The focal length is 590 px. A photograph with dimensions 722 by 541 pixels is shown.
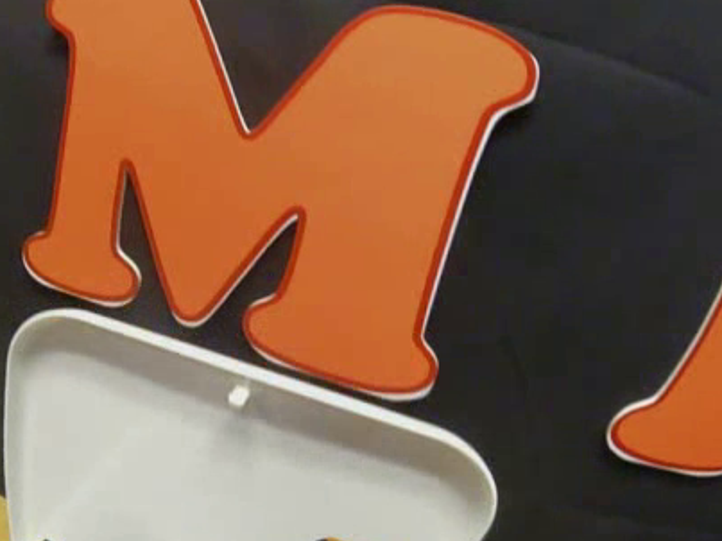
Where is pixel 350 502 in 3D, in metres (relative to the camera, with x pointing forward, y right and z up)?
(0.172, 0.000, -0.084)

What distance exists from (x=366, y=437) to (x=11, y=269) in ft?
1.32

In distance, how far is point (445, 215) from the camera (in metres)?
0.34

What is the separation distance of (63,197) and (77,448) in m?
0.28

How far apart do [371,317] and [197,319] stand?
0.412 ft

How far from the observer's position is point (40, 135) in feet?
1.26

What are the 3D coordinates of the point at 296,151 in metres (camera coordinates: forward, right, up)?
(0.346, -0.037, 0.083)

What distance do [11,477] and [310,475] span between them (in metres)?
0.14

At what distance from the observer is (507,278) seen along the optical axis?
0.35 meters

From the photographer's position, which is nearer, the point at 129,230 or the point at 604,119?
the point at 604,119

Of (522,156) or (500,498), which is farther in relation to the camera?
(500,498)

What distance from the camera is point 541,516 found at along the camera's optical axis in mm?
402

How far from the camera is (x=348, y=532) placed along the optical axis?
17.5cm

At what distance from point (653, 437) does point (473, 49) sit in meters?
0.32

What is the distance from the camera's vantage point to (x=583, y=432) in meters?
0.38

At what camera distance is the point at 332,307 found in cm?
37.2

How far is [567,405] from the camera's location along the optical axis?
37.1 cm

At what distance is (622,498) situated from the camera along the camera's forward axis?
0.39 metres

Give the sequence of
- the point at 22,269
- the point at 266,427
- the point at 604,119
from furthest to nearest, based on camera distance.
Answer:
the point at 22,269 > the point at 604,119 > the point at 266,427

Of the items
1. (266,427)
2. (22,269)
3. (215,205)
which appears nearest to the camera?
(266,427)

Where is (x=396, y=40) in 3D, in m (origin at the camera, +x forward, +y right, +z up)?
(0.321, 0.030, 0.155)

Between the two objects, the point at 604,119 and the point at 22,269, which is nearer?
the point at 604,119

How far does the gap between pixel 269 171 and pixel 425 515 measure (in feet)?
0.84
